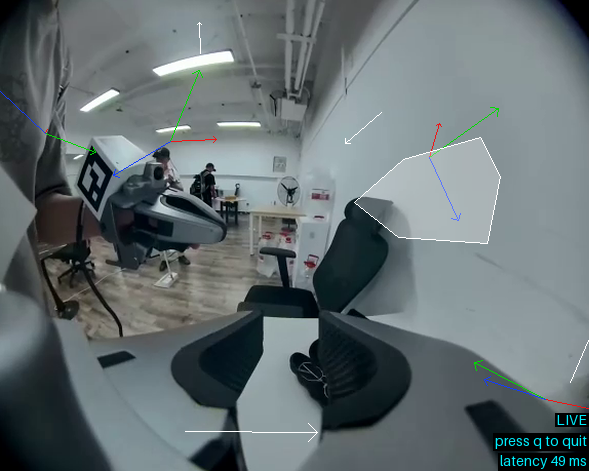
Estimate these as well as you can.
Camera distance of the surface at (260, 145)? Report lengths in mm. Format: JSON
{"estimate_mm": 4483}

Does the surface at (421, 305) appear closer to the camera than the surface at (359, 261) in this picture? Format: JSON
{"estimate": true}

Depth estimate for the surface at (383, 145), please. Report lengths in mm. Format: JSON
{"estimate_mm": 675}

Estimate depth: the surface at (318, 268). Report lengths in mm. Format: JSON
{"estimate_mm": 1051}

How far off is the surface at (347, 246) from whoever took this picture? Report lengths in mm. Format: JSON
{"estimate_mm": 804}

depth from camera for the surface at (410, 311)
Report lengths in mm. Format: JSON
{"estimate_mm": 448}

